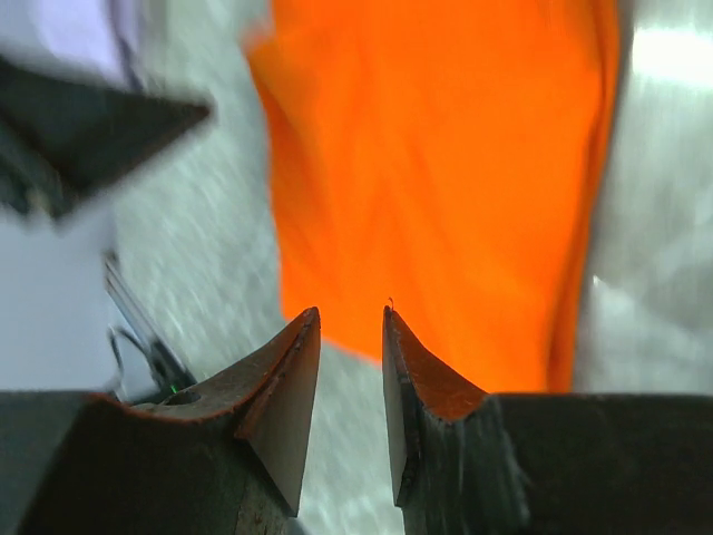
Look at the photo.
does the spot at pixel 552,90 sit closer to the lens than the spot at pixel 331,23 does
(yes/no)
Yes.
Is the spot at pixel 467,41 nearer than 8 cm to the camera or not? (yes/no)
No.
Can you tell how far the spot at pixel 658,470 is from the camera? Measure in cm. Roughly is fine. Digits only.
3
Guess how far the spot at pixel 55,275 is from the lens. Measure in cm. Roughly is fine. Digits only.
65
quick q: the spot at pixel 525,70 farther from cam than the spot at pixel 345,505? (yes/no)
No.
Please compute the straight-line distance between the spot at pixel 658,470 and the spot at pixel 525,70. Measure in cm. Roughly is fine. Digits only.
15
Calculate the distance from the spot at pixel 467,41 to the spot at pixel 552,90. Measure in cm. Roughly is fine. Digits only.
4
